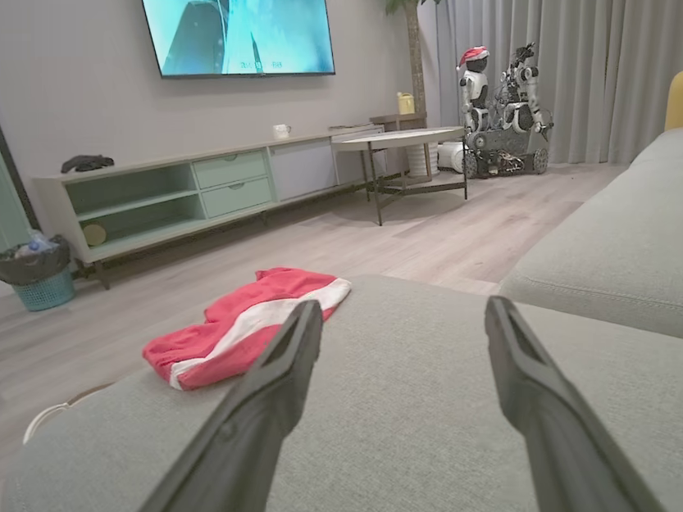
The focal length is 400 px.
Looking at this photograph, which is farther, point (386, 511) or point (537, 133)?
point (537, 133)

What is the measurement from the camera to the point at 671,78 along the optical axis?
270.2 centimetres

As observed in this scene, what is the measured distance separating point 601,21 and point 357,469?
12.627 feet

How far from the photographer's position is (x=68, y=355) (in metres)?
1.386

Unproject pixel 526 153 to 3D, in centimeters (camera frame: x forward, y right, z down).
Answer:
(314.4, 149.4, -83.4)

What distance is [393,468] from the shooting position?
0.858 feet

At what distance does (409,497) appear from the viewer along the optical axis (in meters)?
0.239

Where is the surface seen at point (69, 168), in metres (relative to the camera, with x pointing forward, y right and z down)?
(1.921, -1.169, -0.376)

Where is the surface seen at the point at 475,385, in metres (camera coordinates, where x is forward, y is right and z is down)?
(0.320, 0.111, 0.108)

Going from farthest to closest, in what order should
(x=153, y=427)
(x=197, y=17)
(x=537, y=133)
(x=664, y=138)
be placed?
(x=537, y=133) → (x=197, y=17) → (x=664, y=138) → (x=153, y=427)

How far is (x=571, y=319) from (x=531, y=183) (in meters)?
2.737

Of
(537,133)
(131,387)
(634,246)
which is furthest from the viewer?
(537,133)

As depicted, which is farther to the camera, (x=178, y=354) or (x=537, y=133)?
(x=537, y=133)

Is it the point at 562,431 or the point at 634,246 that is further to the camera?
the point at 634,246

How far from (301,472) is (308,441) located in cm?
2.7

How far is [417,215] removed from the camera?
239.2 centimetres

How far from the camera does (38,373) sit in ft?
4.293

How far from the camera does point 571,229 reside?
0.713m

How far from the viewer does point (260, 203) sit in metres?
2.394

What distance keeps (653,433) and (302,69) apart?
2.934m

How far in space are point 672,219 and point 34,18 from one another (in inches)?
95.55

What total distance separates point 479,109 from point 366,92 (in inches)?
39.68

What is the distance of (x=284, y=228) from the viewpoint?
2.523m
